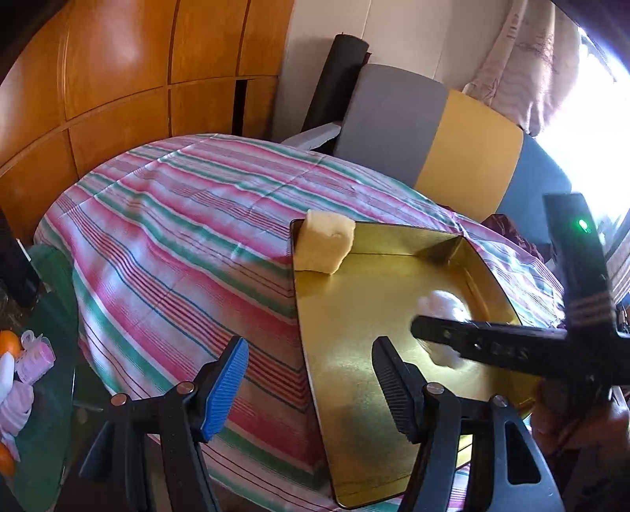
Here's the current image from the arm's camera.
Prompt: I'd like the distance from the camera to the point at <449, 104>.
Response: 67.0cm

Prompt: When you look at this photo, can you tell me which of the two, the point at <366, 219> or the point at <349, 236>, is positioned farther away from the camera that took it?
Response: the point at <366, 219>

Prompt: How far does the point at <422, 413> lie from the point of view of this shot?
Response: 6.7cm

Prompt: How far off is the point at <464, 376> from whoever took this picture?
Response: 22.2cm

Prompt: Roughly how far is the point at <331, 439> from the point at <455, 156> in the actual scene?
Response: 102.1cm

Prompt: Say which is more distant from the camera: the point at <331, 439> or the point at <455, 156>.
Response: the point at <455, 156>

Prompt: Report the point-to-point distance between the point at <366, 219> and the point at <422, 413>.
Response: 35.4cm

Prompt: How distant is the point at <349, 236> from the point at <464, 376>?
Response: 21.2cm

